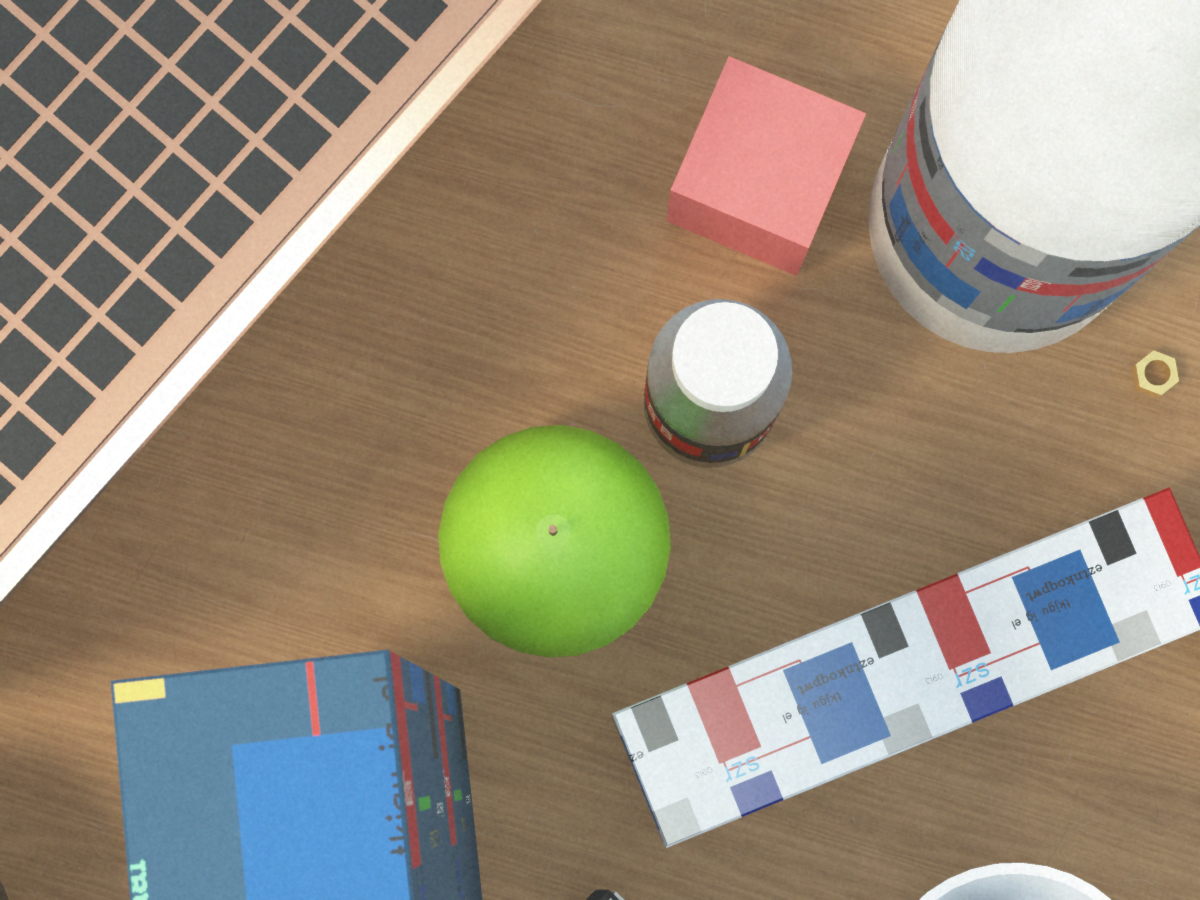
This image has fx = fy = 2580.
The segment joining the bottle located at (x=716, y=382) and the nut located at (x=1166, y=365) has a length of 7.0 inches.
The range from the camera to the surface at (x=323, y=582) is 32.7 inches.
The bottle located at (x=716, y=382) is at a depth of 29.1 inches.
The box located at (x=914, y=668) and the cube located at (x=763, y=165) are 6.4 inches apart.
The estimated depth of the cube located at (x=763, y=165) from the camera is 31.5 inches.
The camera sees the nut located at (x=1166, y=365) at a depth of 32.9 inches.
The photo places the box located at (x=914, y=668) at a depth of 31.1 inches.
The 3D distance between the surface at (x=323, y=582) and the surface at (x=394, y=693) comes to 11.7 inches.
